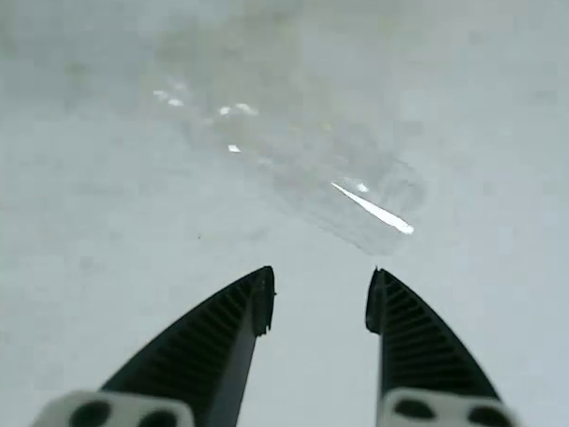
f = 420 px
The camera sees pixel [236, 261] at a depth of 219 mm.
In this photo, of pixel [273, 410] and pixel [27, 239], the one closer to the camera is pixel [27, 239].
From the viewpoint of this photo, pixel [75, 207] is 187 mm away.
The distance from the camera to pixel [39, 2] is 149 mm.
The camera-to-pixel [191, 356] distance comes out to 92 mm.
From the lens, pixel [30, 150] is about 172 mm away.
